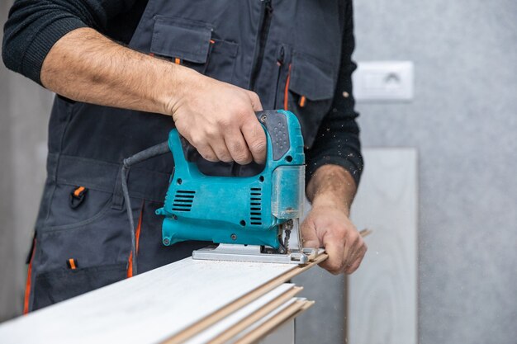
* **range to the jigsaw power tool seen at (x=242, y=202) (metres):** 1.27
